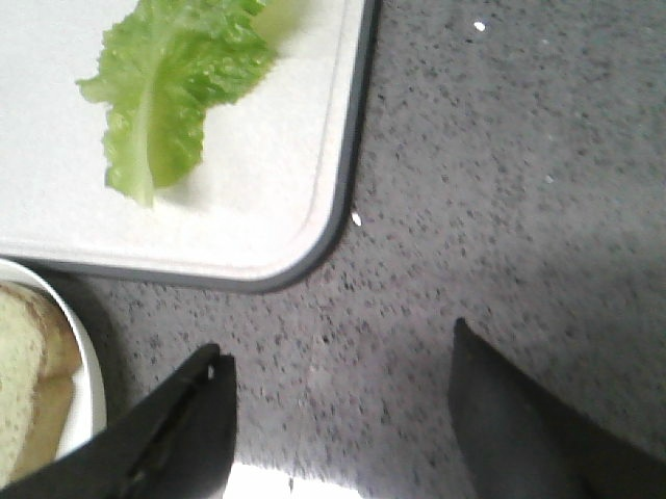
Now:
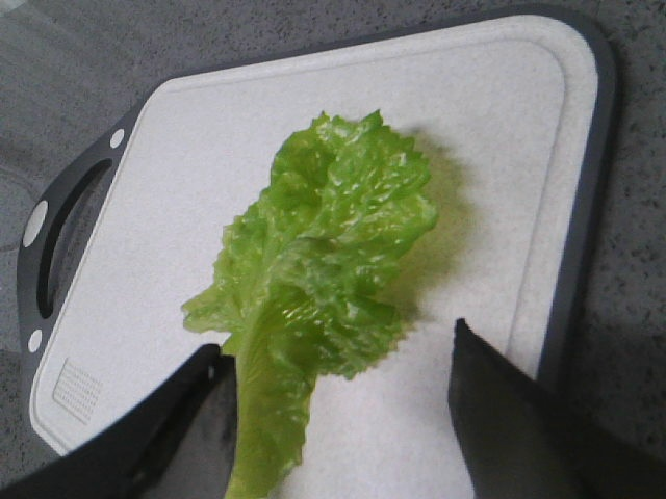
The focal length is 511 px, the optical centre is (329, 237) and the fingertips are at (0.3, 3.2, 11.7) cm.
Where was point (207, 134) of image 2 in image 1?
out of view
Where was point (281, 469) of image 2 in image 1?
[187, 164]
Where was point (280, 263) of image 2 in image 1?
[177, 18]
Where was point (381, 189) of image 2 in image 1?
out of view
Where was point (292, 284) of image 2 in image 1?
[190, 29]
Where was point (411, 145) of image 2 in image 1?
out of view
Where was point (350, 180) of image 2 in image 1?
out of view
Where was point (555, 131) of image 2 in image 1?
out of view
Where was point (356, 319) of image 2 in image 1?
[242, 41]
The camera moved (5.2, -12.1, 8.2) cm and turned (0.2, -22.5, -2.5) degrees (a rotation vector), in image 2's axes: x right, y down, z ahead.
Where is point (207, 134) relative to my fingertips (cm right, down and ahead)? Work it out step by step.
Same point in image 1: out of view, so can't triangulate
Depth ≈ 30.3 cm
Right of the camera = (x - centre x) * depth / focal length = (207 - 329) * 30.3 / 511 = -7.2 cm
Down from the camera = (y - centre y) * depth / focal length = (134 - 237) * 30.3 / 511 = -6.1 cm
From the fingertips = (right, down, depth) - fingertips = (-7.2, -6.1, 30.3) - (0.3, 3.2, 11.7) = (-7.5, -9.3, 18.6) cm
Between the fingers? no
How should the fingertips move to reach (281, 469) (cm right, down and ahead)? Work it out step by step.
Same point in image 1: (187, 164)
Lens distortion: small
Corrected for the turn = (187, 164) rotated by (-0.2, 22.5, 2.5) degrees = (395, 166)
Shift in y = 166 - 469 = -303 px
Pixels from centre = 166 - 237 = -71 px
Depth = (focal length * move down - pixels from centre * move ahead) / shift = (511 * (-12.1) - (-71) * 8.2) / (-303) = (-6183.1 - (-582.2)) / (-303) = -5600.9 / (-303) = 18.5 cm
Right of the camera = (x - centre x) * depth / focal length = (281 - 329) * 18.5 / 511 = -1.7 cm
Down from the camera = (y - centre y) * depth / focal length = (469 - 237) * 18.5 / 511 = 8.4 cm
From the fingertips = (right, down, depth) - fingertips = (-1.7, 8.4, 18.5) - (0.3, 3.2, 11.7) = (-2.0, 5.2, 6.8) cm
Between the fingers? no
